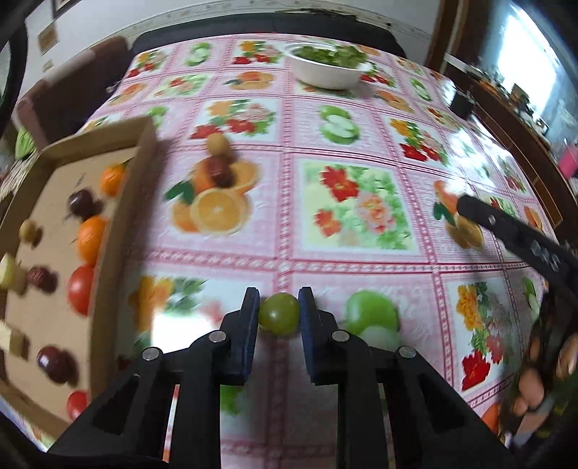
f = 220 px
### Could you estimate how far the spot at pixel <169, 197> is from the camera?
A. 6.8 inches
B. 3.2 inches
A

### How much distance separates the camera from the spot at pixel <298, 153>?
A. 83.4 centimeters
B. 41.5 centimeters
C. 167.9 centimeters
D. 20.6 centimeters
D

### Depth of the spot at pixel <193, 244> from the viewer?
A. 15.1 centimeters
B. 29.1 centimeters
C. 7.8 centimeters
A

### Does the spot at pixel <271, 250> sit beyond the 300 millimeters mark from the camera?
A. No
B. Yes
A

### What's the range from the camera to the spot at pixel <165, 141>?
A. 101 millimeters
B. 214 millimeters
B

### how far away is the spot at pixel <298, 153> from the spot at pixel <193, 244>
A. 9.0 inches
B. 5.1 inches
B

